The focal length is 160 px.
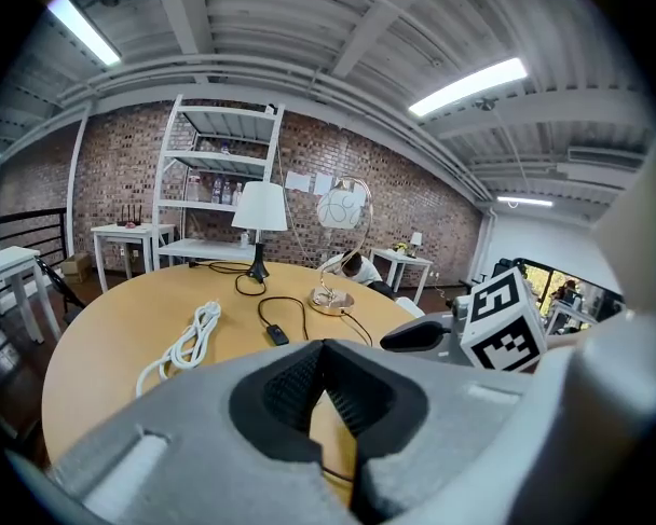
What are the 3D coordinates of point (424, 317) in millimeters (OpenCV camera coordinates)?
(144, 82, 217)

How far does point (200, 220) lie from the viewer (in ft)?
5.118

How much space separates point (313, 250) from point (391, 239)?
4.517ft

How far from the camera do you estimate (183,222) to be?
146.6 cm

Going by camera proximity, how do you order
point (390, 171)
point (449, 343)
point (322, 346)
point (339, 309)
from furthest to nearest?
1. point (390, 171)
2. point (339, 309)
3. point (449, 343)
4. point (322, 346)

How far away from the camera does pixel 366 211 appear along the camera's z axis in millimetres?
2367

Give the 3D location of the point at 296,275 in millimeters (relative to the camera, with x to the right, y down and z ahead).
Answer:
(-145, 59, 732)

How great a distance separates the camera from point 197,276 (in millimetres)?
504

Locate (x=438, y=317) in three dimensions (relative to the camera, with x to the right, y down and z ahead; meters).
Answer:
(0.157, 0.078, 0.200)

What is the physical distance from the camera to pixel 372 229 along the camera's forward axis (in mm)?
2494

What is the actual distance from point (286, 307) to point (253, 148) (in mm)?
1998

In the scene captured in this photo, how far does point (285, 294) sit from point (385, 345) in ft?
1.248

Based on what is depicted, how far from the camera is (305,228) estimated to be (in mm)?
2113

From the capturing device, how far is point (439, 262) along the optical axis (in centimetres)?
343.7

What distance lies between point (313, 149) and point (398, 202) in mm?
1596

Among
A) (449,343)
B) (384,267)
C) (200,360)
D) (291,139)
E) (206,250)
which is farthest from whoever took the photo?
(384,267)

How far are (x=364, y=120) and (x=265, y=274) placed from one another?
8.537 feet

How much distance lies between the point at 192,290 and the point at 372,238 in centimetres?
245.9

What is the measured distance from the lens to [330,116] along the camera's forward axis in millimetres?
1769

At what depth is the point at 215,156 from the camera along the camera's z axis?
1003 millimetres

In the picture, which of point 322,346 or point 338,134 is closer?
point 322,346

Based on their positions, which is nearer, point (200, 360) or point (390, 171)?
point (200, 360)
